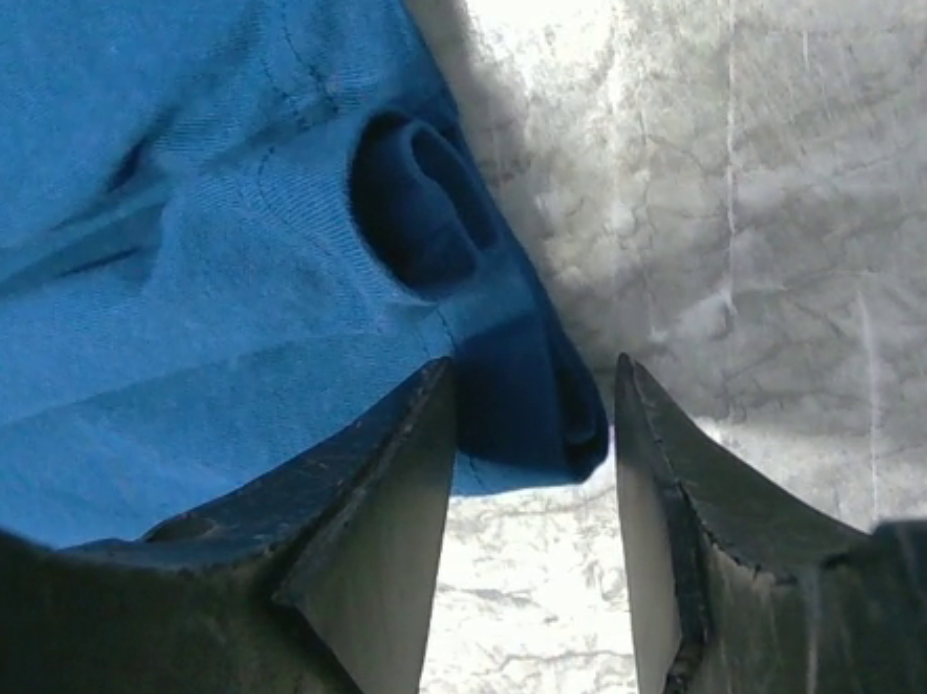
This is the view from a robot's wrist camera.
How far is the navy cloth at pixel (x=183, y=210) from where the fingertips are? Roughly 74 millimeters.
